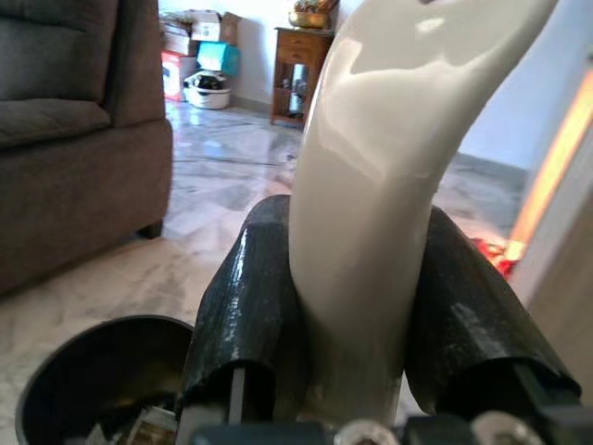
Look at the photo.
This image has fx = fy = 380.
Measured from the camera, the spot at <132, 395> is 83 centimetres away.
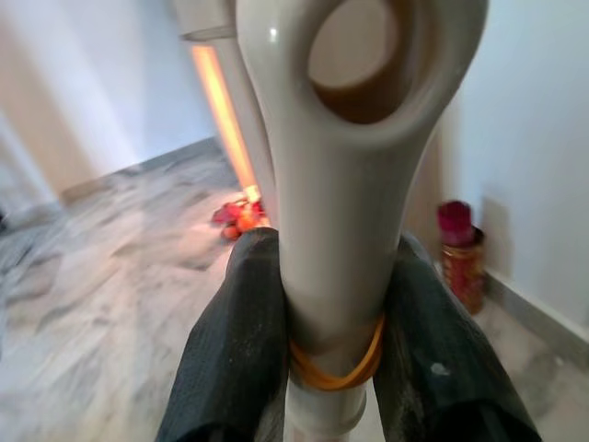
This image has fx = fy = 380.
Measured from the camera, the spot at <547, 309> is 84 centimetres away.
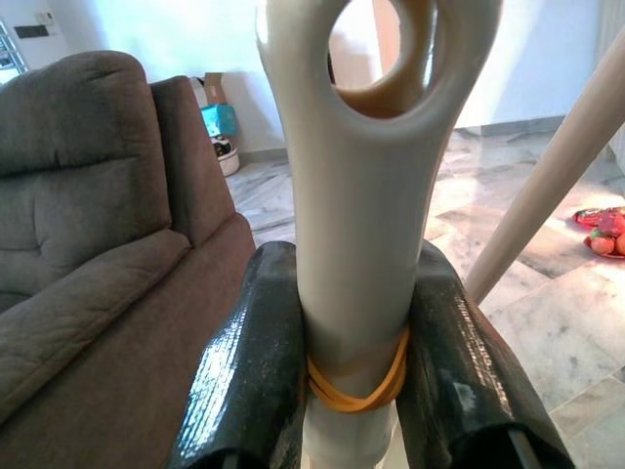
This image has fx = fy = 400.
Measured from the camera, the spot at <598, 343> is 100 centimetres away.
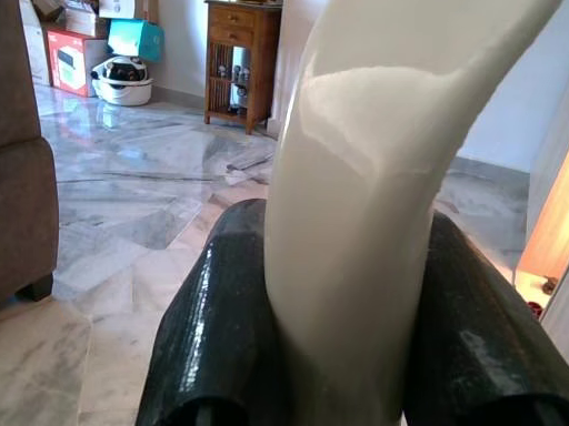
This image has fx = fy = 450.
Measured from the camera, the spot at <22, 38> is 91 centimetres away.
